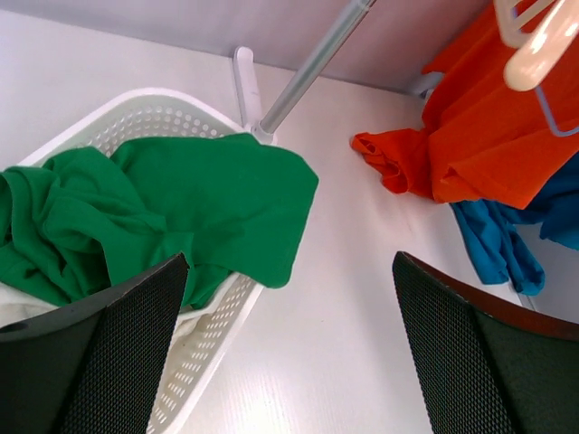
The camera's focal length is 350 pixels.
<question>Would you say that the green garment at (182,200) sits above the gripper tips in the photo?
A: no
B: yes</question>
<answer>B</answer>
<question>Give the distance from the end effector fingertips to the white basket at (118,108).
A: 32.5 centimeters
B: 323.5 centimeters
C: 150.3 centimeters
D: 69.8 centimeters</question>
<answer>A</answer>
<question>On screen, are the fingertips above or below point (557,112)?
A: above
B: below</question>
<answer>B</answer>
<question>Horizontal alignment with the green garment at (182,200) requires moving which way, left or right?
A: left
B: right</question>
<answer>A</answer>
